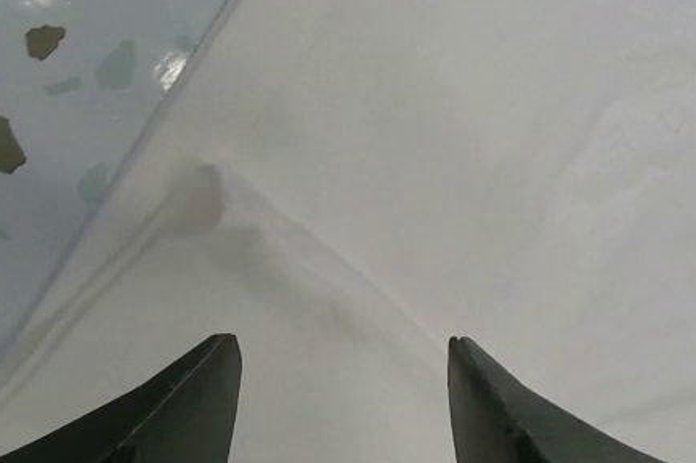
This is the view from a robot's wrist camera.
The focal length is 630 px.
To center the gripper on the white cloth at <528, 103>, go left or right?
Right

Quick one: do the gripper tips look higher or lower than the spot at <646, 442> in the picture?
Higher

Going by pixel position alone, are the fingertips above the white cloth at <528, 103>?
No

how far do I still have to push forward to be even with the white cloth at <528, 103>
15 centimeters

